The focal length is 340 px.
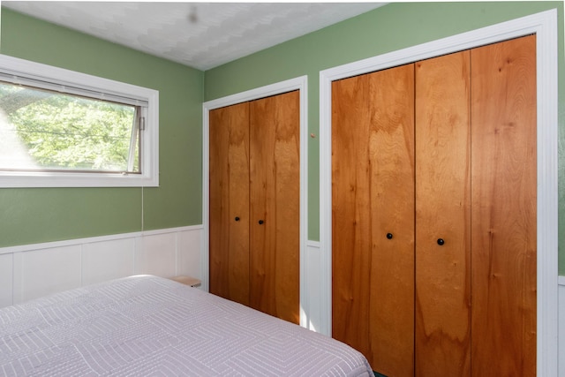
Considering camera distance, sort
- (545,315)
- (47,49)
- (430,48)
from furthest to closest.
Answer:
(47,49) → (430,48) → (545,315)

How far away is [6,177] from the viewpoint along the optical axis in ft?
6.92

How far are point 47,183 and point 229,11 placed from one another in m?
1.68

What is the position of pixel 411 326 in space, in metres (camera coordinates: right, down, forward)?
(0.78, 0.83, 2.02)

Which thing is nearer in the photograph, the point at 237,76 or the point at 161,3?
the point at 161,3

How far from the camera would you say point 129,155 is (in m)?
2.85

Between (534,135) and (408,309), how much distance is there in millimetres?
1162

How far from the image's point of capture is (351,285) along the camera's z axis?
2285 mm

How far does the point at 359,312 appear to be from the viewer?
7.37 feet

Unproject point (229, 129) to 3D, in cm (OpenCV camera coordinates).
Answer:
(-48, -54, 305)

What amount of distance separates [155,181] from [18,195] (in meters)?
0.96

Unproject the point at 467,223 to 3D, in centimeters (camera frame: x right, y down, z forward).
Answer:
(101, 19, 183)

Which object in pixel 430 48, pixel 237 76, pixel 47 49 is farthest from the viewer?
pixel 237 76

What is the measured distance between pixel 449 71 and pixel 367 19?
0.65m

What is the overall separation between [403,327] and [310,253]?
2.55 ft

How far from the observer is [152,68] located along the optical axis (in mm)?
2887

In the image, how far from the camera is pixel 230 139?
3043 mm

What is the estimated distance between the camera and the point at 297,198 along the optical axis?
8.41 feet

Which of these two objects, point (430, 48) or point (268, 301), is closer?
point (430, 48)

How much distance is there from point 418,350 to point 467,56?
1694mm

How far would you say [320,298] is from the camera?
95.6 inches

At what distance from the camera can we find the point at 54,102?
2391mm

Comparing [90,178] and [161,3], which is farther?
[90,178]
